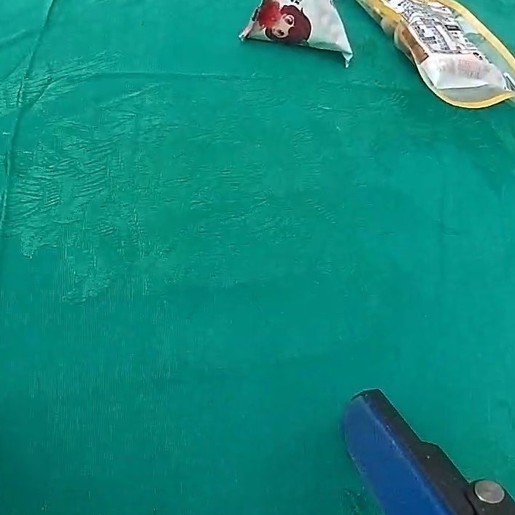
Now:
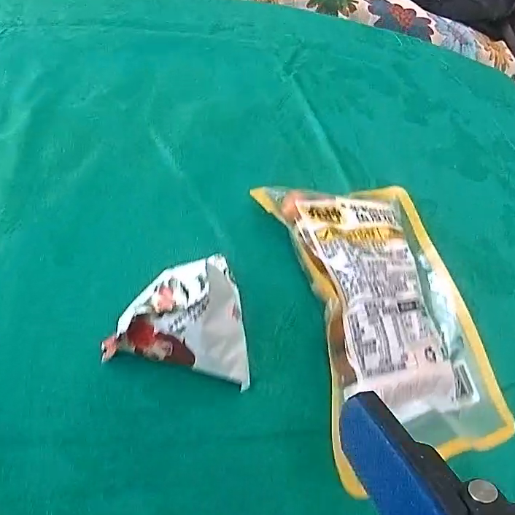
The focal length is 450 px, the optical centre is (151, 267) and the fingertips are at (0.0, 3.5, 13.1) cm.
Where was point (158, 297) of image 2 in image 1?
out of view
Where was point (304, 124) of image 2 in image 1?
out of view
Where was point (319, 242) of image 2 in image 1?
out of view
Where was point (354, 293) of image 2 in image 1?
[412, 13]
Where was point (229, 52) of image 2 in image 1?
out of view
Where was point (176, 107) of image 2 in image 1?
out of view
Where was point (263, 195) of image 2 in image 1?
out of view
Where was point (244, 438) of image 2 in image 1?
[352, 86]
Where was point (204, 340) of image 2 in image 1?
[316, 9]
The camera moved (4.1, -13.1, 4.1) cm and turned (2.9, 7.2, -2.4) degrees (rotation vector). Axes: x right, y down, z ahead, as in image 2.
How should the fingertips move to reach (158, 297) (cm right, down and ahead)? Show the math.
Same point in image 1: out of view, so can't triangulate
Depth ≈ 14.5 cm
Right of the camera = (x - centre x) * depth / focal length = (158 - 151) * 14.5 / 450 = 0.2 cm
Down from the camera = (y - centre y) * depth / focal length = (297 - 267) * 14.5 / 450 = 1.0 cm
Offset = (right, down, depth) - fingertips = (0.2, 1.0, 14.5) - (0.0, 3.5, 13.1) = (0.2, -2.5, 1.4) cm
If I closed now, would that point be between the fingertips? no
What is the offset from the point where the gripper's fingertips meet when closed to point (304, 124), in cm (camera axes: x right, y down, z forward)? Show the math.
Same point in image 1: out of view, so can't triangulate
Depth ≈ 26.4 cm
Right of the camera ≈ 9.7 cm
Down from the camera ≈ -9.1 cm
Offset = (right, down, depth) - fingertips = (9.7, -9.1, 26.4) - (0.0, 3.5, 13.1) = (9.7, -12.6, 13.3) cm
If I closed now, would that point be between the fingertips? no
